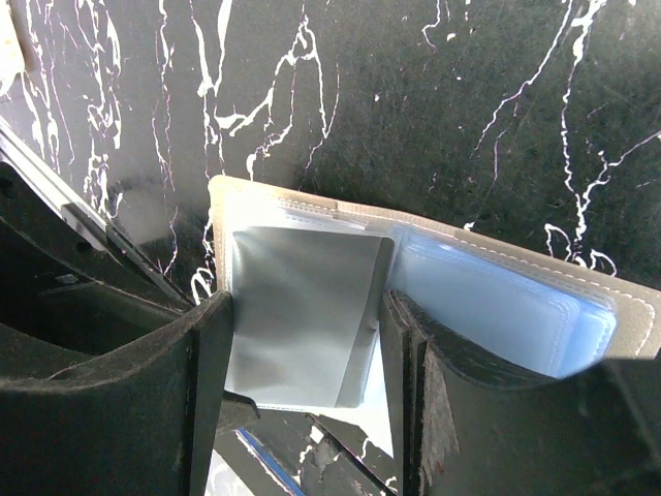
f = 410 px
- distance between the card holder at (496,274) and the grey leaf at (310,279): 6cm
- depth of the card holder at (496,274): 12cm
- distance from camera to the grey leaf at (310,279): 14cm
